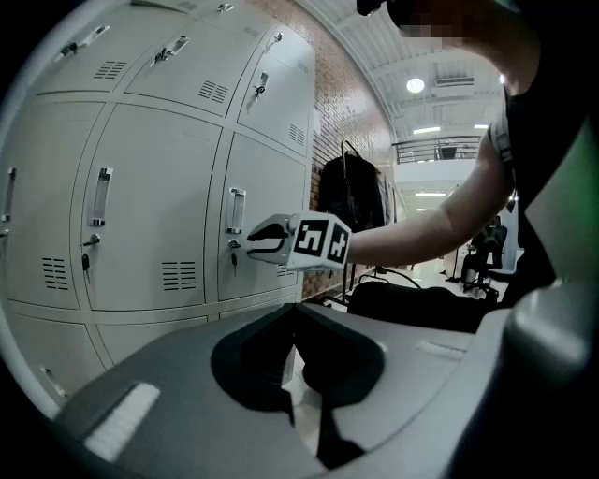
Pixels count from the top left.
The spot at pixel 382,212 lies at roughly 0.872 meters from the camera.
